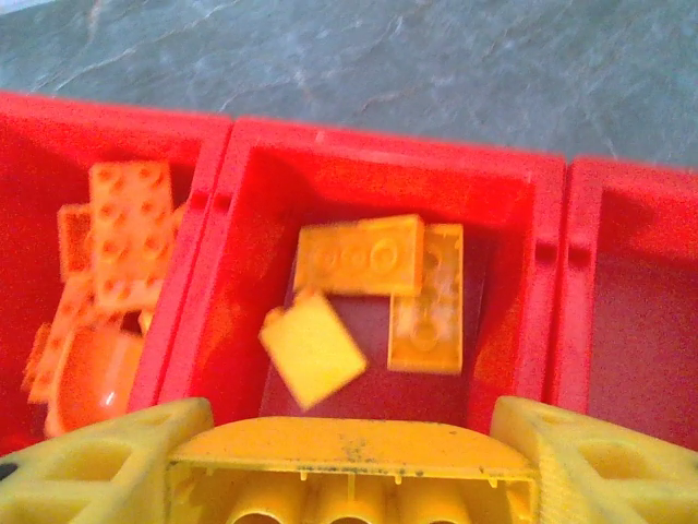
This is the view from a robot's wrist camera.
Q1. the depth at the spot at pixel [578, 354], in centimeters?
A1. 12.6 cm.

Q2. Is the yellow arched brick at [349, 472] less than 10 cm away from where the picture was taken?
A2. Yep.

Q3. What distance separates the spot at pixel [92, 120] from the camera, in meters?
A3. 0.170 m.

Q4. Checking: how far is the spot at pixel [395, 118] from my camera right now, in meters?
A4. 0.239 m.

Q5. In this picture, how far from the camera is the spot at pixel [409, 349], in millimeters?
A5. 185 mm.

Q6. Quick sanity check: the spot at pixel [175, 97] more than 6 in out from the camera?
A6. Yep.

